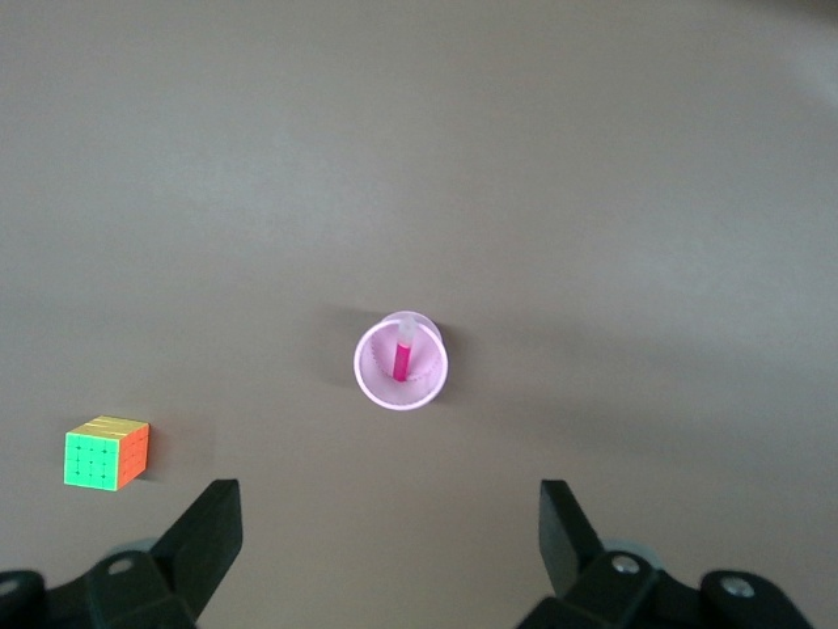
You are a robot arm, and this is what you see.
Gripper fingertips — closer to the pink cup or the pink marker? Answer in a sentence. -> The pink marker — that one's closer.
